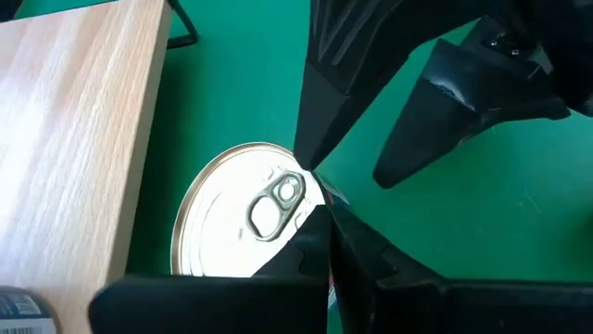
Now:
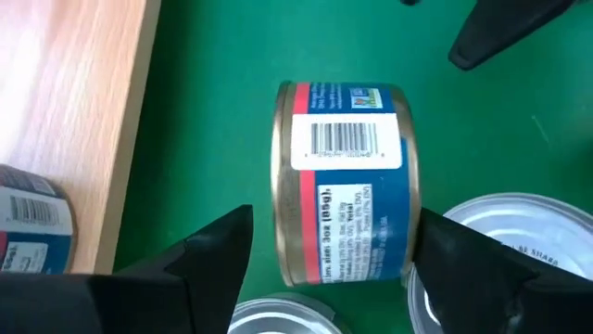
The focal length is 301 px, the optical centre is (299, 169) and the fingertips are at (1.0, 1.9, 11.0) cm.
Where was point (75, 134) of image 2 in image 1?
[66, 237]
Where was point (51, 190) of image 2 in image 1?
[36, 309]
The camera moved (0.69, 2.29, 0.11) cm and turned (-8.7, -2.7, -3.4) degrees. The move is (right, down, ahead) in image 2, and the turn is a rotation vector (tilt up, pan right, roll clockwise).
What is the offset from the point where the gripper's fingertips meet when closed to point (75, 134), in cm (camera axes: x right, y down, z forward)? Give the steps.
In image 1: (66, 237)
Lens distortion: small
Without the rotation = (66, 237) rotated by (8.7, 2.7, 3.4) degrees = (90, 176)
Shift in y = 176 − 134 = 42 px
Pixels from centre = 176 − 169 = 7 px
Depth = (focal length × move down − pixels from centre × move ahead) ÷ shift = (301 × 2.29 − 7 × 0.11) ÷ 42 = (689.29 − 0.77) ÷ 42 = 688.52 ÷ 42 = 16.4 cm
Right of the camera = (x − centre x) × depth ÷ focal length = (75 − 299) × 16.4 ÷ 301 = -12.2 cm
Down from the camera = (y − centre y) × depth ÷ focal length = (134 − 169) × 16.4 ÷ 301 = -1.9 cm
From the fingertips = (right, down, depth) − fingertips = (-12.2, -1.9, 16.4) − (1.0, 1.9, 11.0) = (-13.2, -3.8, 5.4) cm
Between the fingers? no
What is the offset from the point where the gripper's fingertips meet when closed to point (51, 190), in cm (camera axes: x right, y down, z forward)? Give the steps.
In image 1: (36, 309)
Lens distortion: small
Without the rotation = (36, 309) rotated by (8.7, 2.7, 3.4) degrees = (67, 239)
Shift in y = 239 − 190 = 49 px
Pixels from centre = 239 − 169 = 70 px
Depth = (focal length × move down − pixels from centre × move ahead) ÷ shift = (301 × 2.29 − 70 × 0.11) ÷ 49 = (689.29 − 7.7) ÷ 49 = 681.59 ÷ 49 = 13.9 cm
Right of the camera ≈ -11.6 cm
Down from the camera ≈ 1.0 cm
From the fingertips = (right, down, depth) − fingertips = (-11.6, 1.0, 13.9) − (1.0, 1.9, 11.0) = (-12.6, -0.9, 2.9) cm
Between the fingers? no
